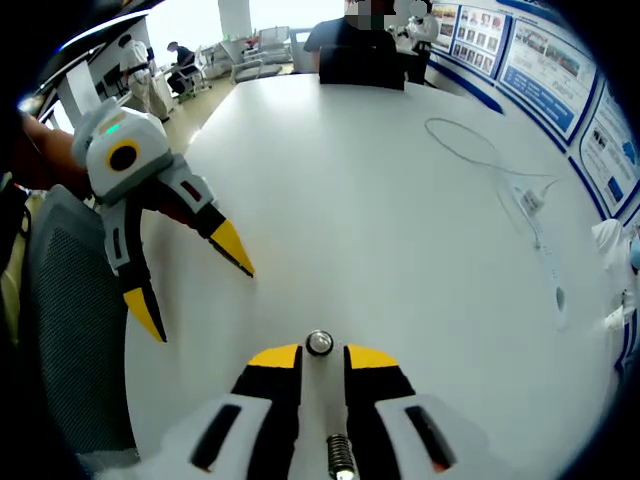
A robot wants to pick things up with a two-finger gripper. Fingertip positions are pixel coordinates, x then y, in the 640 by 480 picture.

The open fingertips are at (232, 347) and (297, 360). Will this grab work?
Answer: No

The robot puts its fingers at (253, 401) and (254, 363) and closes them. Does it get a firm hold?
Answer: No

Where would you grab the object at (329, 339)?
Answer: [[292, 343], [346, 344]]

